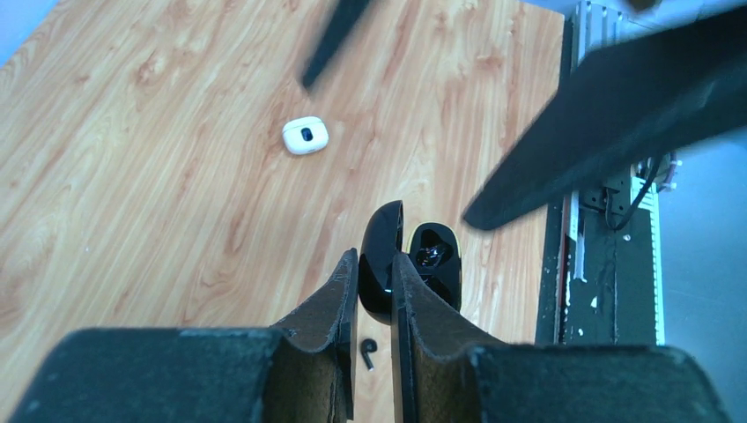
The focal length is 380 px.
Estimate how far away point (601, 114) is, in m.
0.103
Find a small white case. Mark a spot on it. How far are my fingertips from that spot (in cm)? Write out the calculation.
Where the fingertips would meet: pixel (376, 259), depth ≈ 14.9 cm
Small white case: pixel (304, 131), depth ≈ 46.6 cm
Forward = object depth - fingertip depth = 46.6 - 14.9 = 31.7 cm
Right of the fingertips ≈ -9.2 cm
Down from the fingertips ≈ -11.9 cm
Distance = √(forward² + right² + down²) = √(31.7² + (-9.2)² + (-11.9)²) = 35.1 cm
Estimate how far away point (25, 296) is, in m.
0.374
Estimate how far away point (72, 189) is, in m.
0.418
